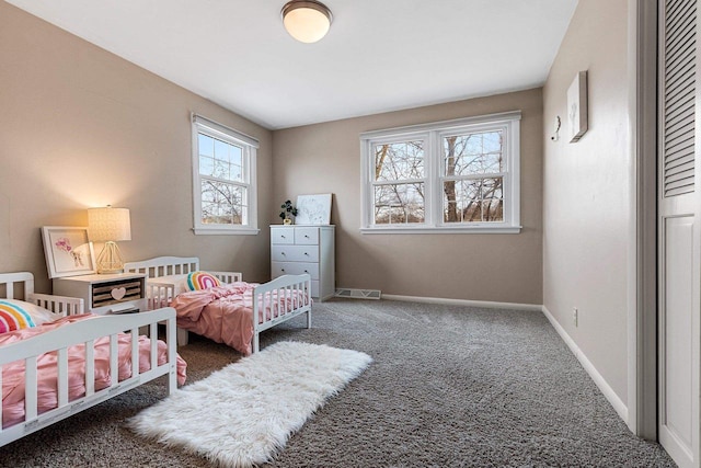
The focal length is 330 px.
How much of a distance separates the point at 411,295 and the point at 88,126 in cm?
370

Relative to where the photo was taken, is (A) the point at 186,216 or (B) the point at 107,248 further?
(A) the point at 186,216

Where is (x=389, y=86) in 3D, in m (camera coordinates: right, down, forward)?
(0.42, -1.60, 3.56)

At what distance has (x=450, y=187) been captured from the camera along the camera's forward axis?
408cm

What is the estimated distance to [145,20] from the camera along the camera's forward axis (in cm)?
241

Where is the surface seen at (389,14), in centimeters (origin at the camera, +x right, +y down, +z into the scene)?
(28, -158, 237)

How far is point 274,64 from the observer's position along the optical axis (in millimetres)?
3062

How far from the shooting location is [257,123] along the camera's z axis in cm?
467

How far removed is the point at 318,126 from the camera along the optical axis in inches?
186

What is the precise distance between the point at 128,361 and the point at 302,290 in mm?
1620

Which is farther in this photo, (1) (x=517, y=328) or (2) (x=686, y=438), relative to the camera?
(1) (x=517, y=328)

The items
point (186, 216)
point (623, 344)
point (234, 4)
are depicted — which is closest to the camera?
point (623, 344)

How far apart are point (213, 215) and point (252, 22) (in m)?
2.25

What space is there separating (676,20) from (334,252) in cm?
382

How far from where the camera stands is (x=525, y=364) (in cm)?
223

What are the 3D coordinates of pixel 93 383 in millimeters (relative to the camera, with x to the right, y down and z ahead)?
(-1090, 632, 1394)

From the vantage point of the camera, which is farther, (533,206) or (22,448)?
(533,206)

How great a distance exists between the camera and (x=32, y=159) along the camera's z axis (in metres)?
2.34

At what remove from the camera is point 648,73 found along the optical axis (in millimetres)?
1381

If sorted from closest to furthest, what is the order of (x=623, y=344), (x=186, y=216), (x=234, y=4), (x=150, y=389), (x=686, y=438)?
1. (x=686, y=438)
2. (x=623, y=344)
3. (x=150, y=389)
4. (x=234, y=4)
5. (x=186, y=216)

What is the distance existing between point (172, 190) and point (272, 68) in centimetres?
160

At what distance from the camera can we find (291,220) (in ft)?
15.7

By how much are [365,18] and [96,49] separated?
224 cm
